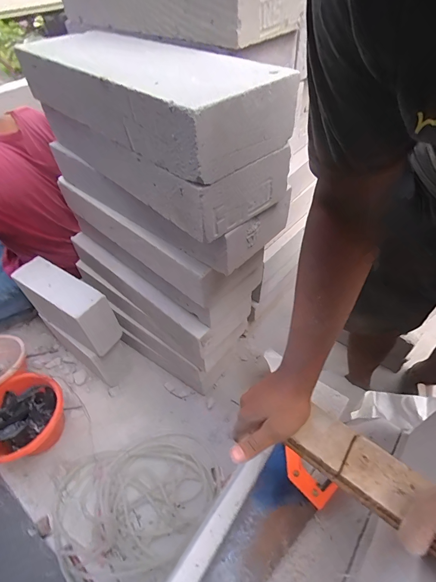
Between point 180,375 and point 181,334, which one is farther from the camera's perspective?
point 180,375

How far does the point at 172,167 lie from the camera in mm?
444

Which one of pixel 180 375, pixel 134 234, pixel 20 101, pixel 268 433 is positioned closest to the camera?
pixel 268 433

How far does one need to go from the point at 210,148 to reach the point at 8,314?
1.103m

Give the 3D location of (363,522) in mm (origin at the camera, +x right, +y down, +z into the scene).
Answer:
(231, 367, 496)

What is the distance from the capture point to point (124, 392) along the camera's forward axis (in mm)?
1073

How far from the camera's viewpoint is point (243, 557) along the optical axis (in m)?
0.464

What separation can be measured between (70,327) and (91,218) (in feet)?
1.306

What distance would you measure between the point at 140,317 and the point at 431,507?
824 mm

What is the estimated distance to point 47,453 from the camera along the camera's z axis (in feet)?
3.053

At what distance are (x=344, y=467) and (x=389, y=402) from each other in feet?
1.380

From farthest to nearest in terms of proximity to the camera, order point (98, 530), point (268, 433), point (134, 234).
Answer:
1. point (98, 530)
2. point (134, 234)
3. point (268, 433)

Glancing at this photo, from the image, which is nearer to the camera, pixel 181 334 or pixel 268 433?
pixel 268 433

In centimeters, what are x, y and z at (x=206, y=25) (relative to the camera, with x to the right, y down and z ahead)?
(-1.9, -43.1, 50.7)

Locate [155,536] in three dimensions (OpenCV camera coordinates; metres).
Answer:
(-0.159, 0.626, 0.798)

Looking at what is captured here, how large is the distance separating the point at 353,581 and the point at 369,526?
0.258 feet

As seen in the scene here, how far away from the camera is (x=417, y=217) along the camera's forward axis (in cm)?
43.3

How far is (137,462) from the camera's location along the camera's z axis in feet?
2.951

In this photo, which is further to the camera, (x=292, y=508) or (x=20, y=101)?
(x=20, y=101)

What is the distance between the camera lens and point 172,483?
2.884 ft

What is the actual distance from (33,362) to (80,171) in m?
0.760

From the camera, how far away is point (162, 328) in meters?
0.928

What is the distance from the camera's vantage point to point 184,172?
1.412 feet
